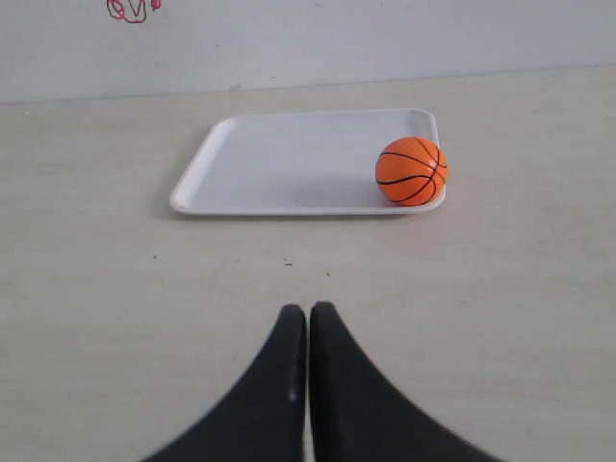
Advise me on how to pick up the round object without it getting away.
Close the gripper slowly around its widest part so it doesn't roll or squirt out.
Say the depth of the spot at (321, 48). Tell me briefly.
Depth: 63.3 centimeters.
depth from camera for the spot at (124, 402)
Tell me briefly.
Maybe 30.3 centimeters.
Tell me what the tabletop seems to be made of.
It looks like pale wood or a wood-effect laminate.
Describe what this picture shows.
A small orange ball with black lines like a basketball sits at the right side of a shallow white tray on a pale tabletop, with dark gripper fingers in the foreground and a bit of red looped cord or line at the top left.
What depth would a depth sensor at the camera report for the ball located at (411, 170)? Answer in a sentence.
The camera is 38.2 centimeters from the ball located at (411, 170).
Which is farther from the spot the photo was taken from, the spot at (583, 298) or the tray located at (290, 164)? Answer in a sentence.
The farther one is the tray located at (290, 164).
